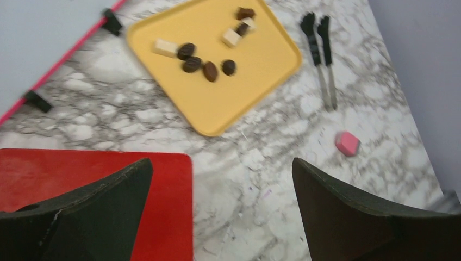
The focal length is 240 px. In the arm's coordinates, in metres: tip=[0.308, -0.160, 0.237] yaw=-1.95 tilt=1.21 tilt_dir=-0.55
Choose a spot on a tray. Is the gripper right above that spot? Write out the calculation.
Tray: at (212, 103)
Spot straight below the gripper: (171, 184)
Offset right in the image ≈ 0.071 m
Offset up in the image ≈ 0.143 m
Image right, in the arm's axes = (cos(yaw), sin(yaw)) = (cos(-1.95), sin(-1.95)) = (-0.370, -0.929)
Image up, in the arm's axes = (-sin(yaw), cos(yaw)) = (0.929, -0.370)
Move = offset right * image right + offset up * image up = 0.071 * (-0.370, -0.929) + 0.143 * (0.929, -0.370) = (0.107, -0.119) m
New position = tip + move = (0.308, -0.160) + (0.107, -0.119) = (0.415, -0.279) m
Length of the move = sqrt(0.107^2 + (-0.119)^2) = 0.160 m
Lined up (within 0.02 m)? 0.160 >= 0.02, so no
